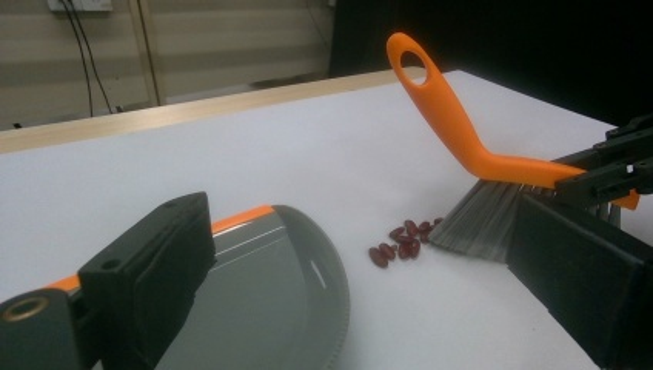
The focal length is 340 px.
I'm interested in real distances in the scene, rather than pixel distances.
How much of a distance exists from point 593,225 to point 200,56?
156.5 centimetres

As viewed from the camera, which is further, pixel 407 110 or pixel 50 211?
pixel 407 110

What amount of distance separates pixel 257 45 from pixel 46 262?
58.31 inches

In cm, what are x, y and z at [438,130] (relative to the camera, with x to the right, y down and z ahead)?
(7.6, -3.8, 22.9)

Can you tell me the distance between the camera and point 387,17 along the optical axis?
1355 mm

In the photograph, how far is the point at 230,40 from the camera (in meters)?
1.443

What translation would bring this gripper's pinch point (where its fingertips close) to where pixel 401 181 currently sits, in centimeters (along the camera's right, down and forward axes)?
(6.3, -1.2, 21.4)

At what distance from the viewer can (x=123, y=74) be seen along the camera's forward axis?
1241 mm

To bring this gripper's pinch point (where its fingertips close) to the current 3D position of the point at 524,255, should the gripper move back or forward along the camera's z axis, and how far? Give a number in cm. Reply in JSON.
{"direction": "back", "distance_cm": 3.0}

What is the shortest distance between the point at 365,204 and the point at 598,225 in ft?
0.739

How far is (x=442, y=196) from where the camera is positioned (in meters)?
0.313

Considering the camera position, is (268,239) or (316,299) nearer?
(316,299)

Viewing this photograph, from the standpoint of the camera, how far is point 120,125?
401 mm

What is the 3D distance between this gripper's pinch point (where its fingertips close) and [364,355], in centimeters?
11.2

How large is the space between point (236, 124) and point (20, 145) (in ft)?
0.711

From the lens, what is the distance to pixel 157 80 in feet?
4.408

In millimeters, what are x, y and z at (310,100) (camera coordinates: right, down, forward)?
(-23, -116, 461)

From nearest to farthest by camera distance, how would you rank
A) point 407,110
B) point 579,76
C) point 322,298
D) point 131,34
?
point 322,298
point 407,110
point 579,76
point 131,34

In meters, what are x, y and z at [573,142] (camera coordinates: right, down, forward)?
(0.332, -0.057, 0.446)

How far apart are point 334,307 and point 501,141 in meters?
0.348

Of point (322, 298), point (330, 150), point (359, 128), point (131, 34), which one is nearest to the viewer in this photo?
point (322, 298)

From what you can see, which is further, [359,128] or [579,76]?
[579,76]

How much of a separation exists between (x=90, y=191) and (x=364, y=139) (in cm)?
27.0

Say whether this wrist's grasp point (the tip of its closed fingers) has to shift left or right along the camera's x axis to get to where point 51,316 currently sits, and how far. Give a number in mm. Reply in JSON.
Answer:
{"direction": "left", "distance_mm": 56}

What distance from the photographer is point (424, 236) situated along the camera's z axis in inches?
10.45

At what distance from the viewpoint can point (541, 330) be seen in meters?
0.208

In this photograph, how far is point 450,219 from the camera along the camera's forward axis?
28.1 cm
